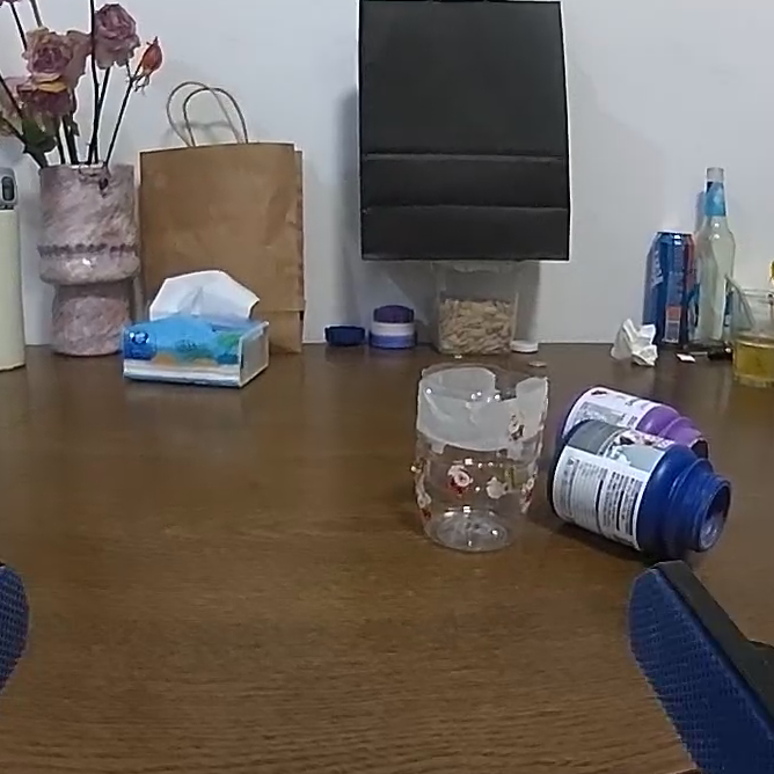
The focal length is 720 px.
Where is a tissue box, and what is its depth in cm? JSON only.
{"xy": [179, 349], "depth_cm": 71.5}
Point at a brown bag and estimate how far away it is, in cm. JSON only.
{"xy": [211, 203], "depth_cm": 87.2}
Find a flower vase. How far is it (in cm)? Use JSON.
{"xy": [88, 203], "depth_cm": 80.7}
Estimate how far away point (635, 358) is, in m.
0.83
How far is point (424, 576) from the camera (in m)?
0.35
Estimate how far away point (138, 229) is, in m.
0.88
